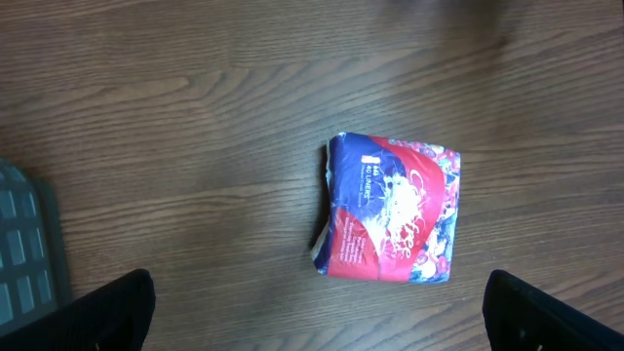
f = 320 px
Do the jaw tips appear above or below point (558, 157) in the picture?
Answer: Below.
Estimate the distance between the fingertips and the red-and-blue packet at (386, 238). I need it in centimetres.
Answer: 19.6 centimetres.
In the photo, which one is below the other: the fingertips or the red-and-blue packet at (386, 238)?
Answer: The fingertips.
